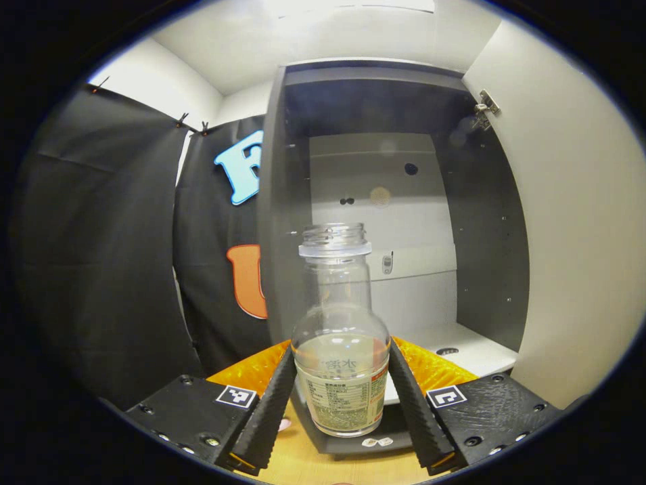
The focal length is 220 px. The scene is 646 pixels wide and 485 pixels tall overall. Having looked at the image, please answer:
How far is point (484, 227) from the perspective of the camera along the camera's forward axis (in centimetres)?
21.1

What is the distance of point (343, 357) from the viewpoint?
0.101 meters

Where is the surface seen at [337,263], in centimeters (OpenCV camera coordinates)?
(0.7, 1.2, 11.1)

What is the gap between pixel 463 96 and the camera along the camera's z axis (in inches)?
7.03

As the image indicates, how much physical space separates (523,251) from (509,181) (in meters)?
0.084

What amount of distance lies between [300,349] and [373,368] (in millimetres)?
44

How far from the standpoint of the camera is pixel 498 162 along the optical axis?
0.537ft

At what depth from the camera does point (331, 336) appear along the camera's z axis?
106 mm

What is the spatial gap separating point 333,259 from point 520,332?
8.91 inches

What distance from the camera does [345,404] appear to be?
10.0 centimetres

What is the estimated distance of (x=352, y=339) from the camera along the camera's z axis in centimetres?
10.4

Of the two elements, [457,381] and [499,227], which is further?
[499,227]

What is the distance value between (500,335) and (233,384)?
280 mm

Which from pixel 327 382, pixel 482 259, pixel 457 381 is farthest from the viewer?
pixel 482 259

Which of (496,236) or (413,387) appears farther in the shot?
(496,236)

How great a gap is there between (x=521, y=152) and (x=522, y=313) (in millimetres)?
188

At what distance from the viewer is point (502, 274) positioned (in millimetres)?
179

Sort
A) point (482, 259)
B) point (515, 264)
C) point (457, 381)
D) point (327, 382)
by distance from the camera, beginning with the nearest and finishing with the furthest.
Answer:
point (457, 381), point (327, 382), point (515, 264), point (482, 259)

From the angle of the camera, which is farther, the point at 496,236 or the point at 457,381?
the point at 496,236

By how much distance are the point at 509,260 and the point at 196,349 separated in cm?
80.0

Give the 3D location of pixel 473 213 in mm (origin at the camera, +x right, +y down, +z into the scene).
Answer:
(194, -45, 229)

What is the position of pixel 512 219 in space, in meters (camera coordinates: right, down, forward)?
(0.193, -0.028, 0.159)

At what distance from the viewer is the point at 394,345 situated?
118 millimetres
